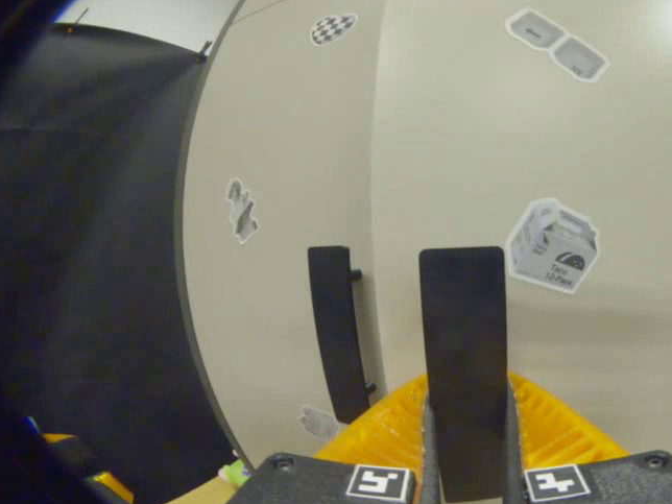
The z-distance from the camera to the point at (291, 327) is 21.3 centimeters.
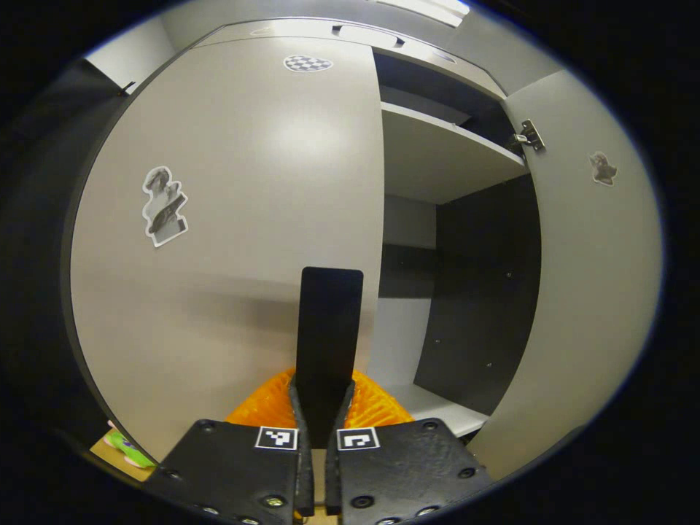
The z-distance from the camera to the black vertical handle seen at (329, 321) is 10.9 centimeters.
